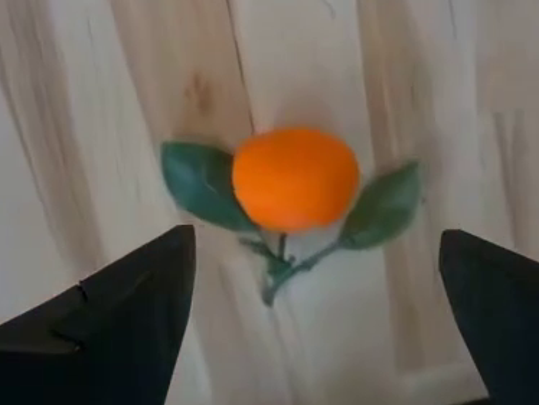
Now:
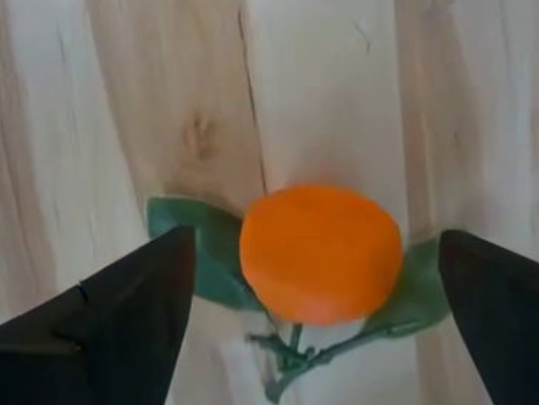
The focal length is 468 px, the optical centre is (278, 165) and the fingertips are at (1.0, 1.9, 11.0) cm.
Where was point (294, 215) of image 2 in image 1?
[276, 151]
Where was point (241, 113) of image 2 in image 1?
[231, 73]
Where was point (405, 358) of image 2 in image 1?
[376, 265]
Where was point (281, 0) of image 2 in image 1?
out of view
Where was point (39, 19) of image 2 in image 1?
[71, 4]
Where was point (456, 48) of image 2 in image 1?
[407, 13]
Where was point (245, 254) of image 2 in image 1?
[237, 183]
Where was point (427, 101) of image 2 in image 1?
[385, 59]
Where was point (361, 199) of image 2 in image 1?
[330, 137]
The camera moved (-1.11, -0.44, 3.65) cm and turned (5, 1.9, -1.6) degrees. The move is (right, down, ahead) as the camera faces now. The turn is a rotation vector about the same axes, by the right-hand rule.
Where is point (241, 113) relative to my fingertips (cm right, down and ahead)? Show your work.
Same point in image 1: (231, 73)
Lens distortion: small
Corrected for the turn = (231, 73) rotated by (-5, -1.9, 1.6) degrees = (218, 113)
Shift in x = 218 - 241 = -23 px
Pixels from centre = 218 - 278 = -60 px
Depth = (focal length * move right - pixels from centre * move ahead) / shift = (468 * (-1.11) - (-60) * 3.65) / (-23) = (-519.48 - (-219)) / (-23) = -300.48 / (-23) = 13.1 cm
Right of the camera = (x - centre x) * depth / focal length = (241 - 278) * 13.1 / 468 = -1.0 cm
Down from the camera = (y - centre y) * depth / focal length = (113 - 165) * 13.1 / 468 = -1.5 cm
From the fingertips = (right, down, depth) - fingertips = (-1.0, -1.5, 13.1) - (1.0, 1.9, 11.0) = (-2.0, -3.4, 2.1) cm
Between the fingers? no
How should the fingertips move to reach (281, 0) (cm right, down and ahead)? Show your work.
Same point in image 1: out of view, so can't triangulate
Depth by eye: about 13.1 cm
Right of the camera = (x - centre x) * depth / focal length = (281 - 278) * 13.1 / 468 = 0.1 cm
Down from the camera = (y - centre y) * depth / focal length = (0 - 165) * 13.1 / 468 = -4.6 cm
From the fingertips = (right, down, depth) - fingertips = (0.1, -4.6, 13.1) - (1.0, 1.9, 11.0) = (-0.9, -6.5, 2.1) cm
Between the fingers? no
